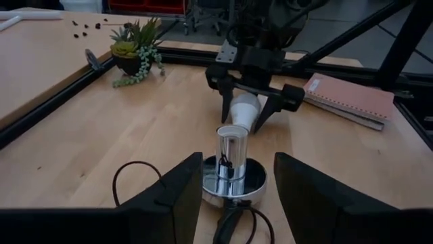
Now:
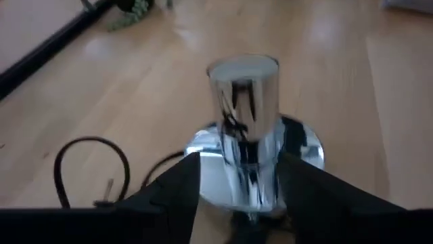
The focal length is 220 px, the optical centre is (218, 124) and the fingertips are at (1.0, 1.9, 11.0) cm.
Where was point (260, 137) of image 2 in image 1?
[238, 166]
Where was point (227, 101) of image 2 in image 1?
[224, 147]
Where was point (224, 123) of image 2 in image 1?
[221, 159]
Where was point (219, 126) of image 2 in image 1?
[218, 160]
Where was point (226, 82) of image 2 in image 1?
[225, 137]
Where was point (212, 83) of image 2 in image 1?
[218, 136]
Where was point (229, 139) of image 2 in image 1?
[222, 166]
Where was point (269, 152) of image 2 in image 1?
[241, 173]
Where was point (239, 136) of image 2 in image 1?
[228, 165]
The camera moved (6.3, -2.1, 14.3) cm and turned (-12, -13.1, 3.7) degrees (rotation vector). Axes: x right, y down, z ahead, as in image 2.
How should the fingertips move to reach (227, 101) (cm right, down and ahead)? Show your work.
Match in image 1: (224, 147)
Lens distortion: small
Corrected for the turn = (224, 147) rotated by (12, 13.1, -3.7) degrees = (276, 98)
Disparity in x = 276 − 227 = 49 px
Pixels from centre = 276 − 218 = 58 px
Depth = (focal length × move right − pixels from centre × move ahead) / disparity = (220 × 6.3 − 58 × 14.3) / 49 = (1386 − 829.4) / 49 = 556.6 / 49 = 11.4 cm
Right of the camera = (x − centre x) × depth / focal length = (227 − 218) × 11.4 / 220 = 0.5 cm
Down from the camera = (y − centre y) × depth / focal length = (101 − 124) × 11.4 / 220 = -1.2 cm
From the fingertips = (right, down, depth) − fingertips = (0.5, -1.2, 11.4) − (1.0, 1.9, 11.0) = (-0.5, -3.1, 0.4) cm
Between the fingers? no
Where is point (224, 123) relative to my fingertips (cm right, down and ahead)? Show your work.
Match in image 1: (221, 159)
Lens distortion: small
Corrected for the turn = (221, 159) rotated by (12, 13.1, -3.7) degrees = (273, 111)
Disparity in x = 273 − 224 = 49 px
Pixels from centre = 273 − 218 = 55 px
Depth = (focal length × move right − pixels from centre × move ahead) / disparity = (220 × 6.3 − 55 × 14.3) / 49 = (1386 − 786.5) / 49 = 599.5 / 49 = 12.2 cm
Right of the camera = (x − centre x) × depth / focal length = (224 − 218) × 12.2 / 220 = 0.3 cm
Down from the camera = (y − centre y) × depth / focal length = (123 − 124) × 12.2 / 220 = -0.1 cm
From the fingertips = (right, down, depth) − fingertips = (0.3, -0.1, 12.2) − (1.0, 1.9, 11.0) = (-0.7, -2.0, 1.2) cm
Between the fingers? no
